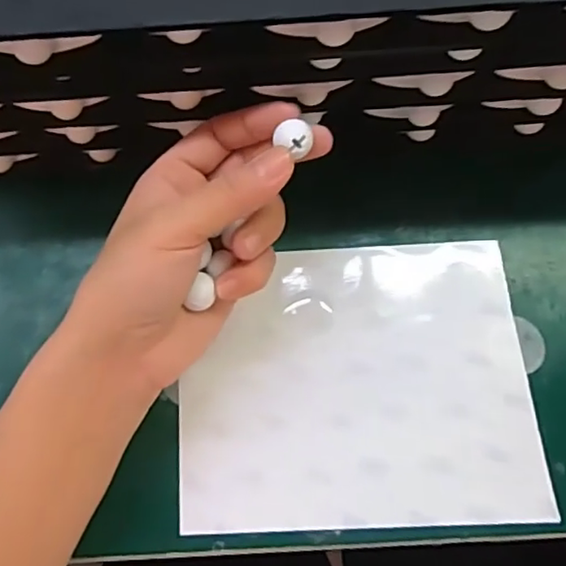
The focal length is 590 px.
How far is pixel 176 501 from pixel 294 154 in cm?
17.4

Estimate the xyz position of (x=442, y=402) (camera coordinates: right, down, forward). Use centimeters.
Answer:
(7.6, 5.6, 30.4)

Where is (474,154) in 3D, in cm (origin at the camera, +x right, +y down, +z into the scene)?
(10.5, -7.2, 33.2)

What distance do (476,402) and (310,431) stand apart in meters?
0.082

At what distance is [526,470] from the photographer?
299mm

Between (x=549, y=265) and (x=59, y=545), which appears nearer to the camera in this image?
(x=59, y=545)

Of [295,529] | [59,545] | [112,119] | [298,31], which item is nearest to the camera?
[298,31]

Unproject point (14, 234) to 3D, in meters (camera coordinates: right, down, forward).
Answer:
(-0.155, -0.028, 0.327)

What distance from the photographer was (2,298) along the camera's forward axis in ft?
1.036

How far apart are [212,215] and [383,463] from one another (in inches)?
5.82

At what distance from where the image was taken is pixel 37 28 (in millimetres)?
206

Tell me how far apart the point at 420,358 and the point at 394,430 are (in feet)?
0.122

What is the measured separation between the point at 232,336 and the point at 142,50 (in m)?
0.161

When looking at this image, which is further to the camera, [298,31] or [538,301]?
[538,301]

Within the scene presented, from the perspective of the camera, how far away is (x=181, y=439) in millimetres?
299

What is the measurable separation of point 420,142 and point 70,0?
203 mm

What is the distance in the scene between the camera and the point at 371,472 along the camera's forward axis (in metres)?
0.294

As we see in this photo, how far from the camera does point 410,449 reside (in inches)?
11.71

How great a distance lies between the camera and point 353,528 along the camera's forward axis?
0.293 metres

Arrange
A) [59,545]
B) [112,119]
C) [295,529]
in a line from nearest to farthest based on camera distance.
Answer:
[59,545] < [295,529] < [112,119]

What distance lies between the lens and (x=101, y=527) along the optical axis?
27.7 cm

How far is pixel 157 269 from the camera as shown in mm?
224
